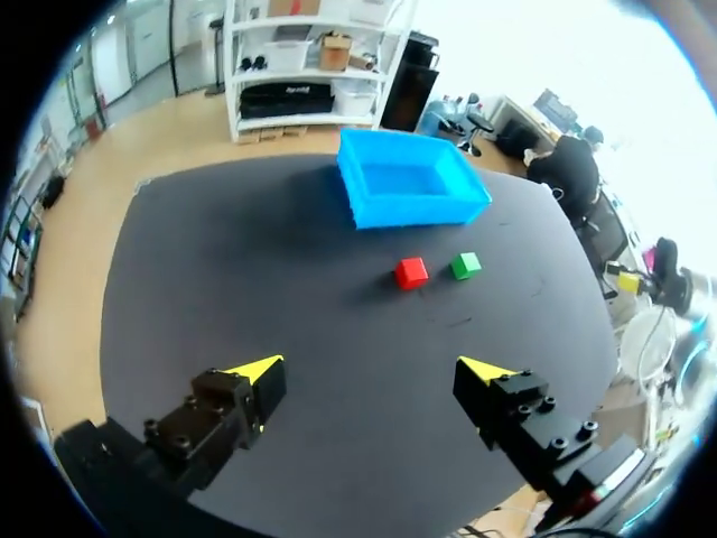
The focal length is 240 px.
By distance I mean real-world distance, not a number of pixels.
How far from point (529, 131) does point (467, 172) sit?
2547 mm

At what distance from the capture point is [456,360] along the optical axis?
281mm

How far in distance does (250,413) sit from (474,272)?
1.101 ft

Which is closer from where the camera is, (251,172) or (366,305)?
(366,305)

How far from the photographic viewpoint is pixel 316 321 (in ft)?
0.872

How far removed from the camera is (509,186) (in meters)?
0.526

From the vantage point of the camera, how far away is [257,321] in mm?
248

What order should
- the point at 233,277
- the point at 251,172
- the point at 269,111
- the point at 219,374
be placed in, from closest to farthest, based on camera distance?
the point at 219,374, the point at 233,277, the point at 251,172, the point at 269,111

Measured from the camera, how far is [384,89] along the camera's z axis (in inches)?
52.07

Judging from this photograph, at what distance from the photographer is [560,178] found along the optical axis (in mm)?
1191

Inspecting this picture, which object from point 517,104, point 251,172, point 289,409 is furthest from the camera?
point 517,104

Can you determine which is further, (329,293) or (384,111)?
(384,111)

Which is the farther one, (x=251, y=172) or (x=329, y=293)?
(x=251, y=172)

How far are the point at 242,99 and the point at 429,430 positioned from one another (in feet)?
6.380

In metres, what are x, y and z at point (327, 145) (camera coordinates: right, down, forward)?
(-0.298, -0.925, 1.492)

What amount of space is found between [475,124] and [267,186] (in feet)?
7.121

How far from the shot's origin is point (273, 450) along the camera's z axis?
187 millimetres

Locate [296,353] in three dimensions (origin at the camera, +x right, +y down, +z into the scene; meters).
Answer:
(-0.081, 0.088, 0.244)

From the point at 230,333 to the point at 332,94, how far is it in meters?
1.849

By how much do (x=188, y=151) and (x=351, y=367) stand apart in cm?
195.0

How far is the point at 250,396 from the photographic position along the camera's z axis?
7.2 centimetres

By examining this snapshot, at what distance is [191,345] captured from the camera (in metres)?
0.210

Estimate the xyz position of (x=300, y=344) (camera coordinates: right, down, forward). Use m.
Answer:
(-0.077, 0.079, 0.249)
